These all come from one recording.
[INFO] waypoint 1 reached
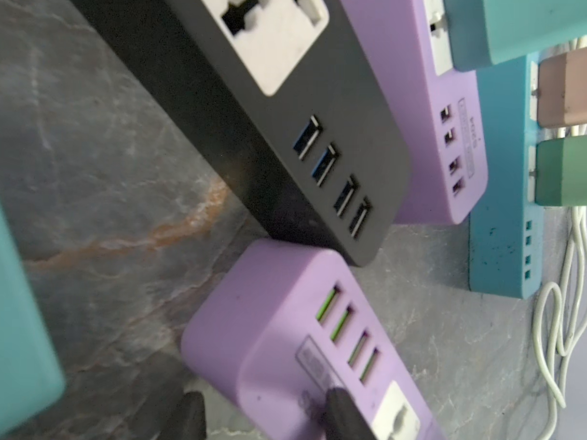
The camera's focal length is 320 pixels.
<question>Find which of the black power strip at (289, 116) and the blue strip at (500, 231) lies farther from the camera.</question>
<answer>blue strip</answer>
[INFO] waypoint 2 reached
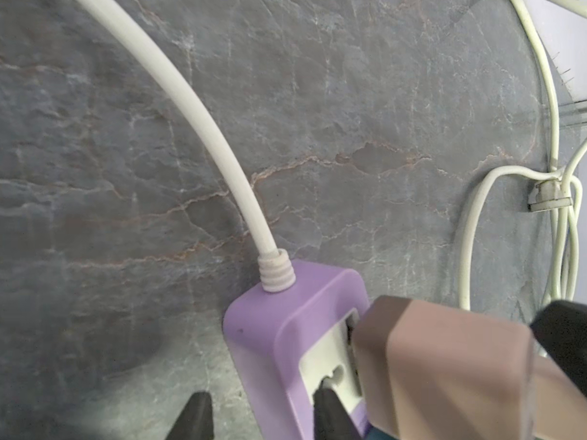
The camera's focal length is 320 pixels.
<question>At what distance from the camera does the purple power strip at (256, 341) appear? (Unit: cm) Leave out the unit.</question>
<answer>10.8</answer>
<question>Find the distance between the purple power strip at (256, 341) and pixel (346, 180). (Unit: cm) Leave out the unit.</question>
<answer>9.5</answer>
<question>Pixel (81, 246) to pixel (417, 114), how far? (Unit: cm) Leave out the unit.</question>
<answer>20.5</answer>
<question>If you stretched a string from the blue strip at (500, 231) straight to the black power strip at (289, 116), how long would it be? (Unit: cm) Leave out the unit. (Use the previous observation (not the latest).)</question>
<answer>20.7</answer>
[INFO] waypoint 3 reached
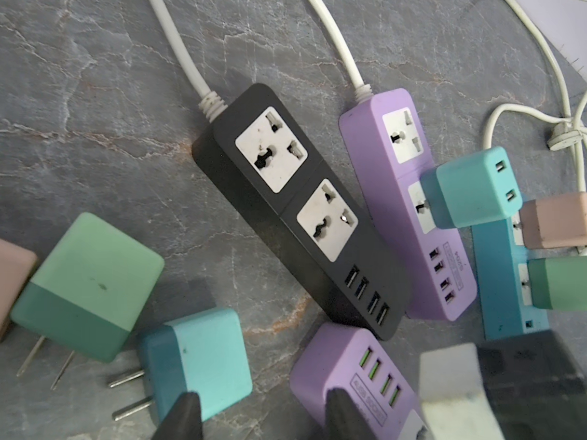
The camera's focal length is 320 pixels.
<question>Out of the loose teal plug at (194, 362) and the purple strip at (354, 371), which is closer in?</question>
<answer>loose teal plug</answer>
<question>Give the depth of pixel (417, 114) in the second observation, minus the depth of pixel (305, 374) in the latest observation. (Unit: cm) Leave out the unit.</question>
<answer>3.4</answer>
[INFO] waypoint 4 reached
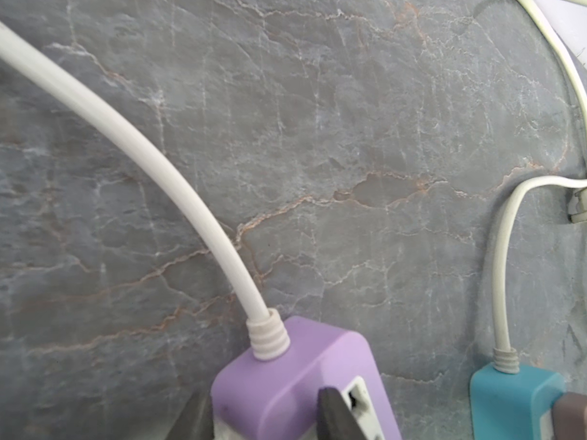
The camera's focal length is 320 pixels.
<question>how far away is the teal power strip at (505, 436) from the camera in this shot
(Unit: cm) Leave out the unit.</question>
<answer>19.3</answer>
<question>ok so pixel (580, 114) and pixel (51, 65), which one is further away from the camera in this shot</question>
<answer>pixel (580, 114)</answer>
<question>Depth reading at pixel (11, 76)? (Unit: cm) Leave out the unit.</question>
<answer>8.2</answer>
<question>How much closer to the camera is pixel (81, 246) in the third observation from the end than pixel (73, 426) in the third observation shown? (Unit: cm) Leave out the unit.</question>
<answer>4.0</answer>
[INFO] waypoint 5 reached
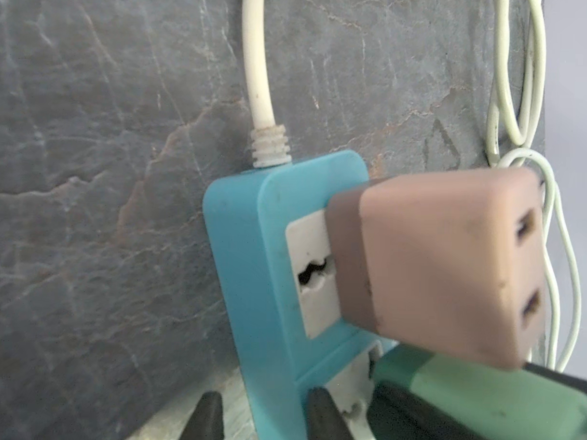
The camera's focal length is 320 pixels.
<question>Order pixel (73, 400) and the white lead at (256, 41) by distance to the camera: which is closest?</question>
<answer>pixel (73, 400)</answer>
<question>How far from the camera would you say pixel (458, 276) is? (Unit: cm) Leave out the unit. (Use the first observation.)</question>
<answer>23.9</answer>
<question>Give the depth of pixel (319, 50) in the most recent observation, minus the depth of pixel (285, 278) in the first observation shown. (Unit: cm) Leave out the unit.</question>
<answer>5.2</answer>
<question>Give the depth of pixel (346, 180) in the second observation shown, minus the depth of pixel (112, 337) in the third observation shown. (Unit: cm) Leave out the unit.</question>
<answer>5.1</answer>
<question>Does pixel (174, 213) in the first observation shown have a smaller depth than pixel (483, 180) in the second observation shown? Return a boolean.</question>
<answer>true</answer>
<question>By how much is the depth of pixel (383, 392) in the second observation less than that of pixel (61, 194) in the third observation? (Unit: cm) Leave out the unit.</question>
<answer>3.0</answer>
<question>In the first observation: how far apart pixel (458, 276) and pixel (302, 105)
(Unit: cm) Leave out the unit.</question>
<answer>19.8</answer>
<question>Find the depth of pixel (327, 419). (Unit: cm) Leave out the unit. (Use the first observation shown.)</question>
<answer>8.9</answer>
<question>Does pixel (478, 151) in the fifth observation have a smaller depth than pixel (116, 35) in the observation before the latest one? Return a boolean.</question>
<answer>false</answer>
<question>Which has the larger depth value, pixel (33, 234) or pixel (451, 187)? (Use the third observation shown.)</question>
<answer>pixel (451, 187)</answer>
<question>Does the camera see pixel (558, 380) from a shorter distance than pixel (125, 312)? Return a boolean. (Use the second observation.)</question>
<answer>false</answer>
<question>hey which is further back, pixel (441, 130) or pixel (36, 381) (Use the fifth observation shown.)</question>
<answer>pixel (441, 130)</answer>
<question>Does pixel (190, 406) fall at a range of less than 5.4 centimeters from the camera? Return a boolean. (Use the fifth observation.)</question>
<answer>false</answer>
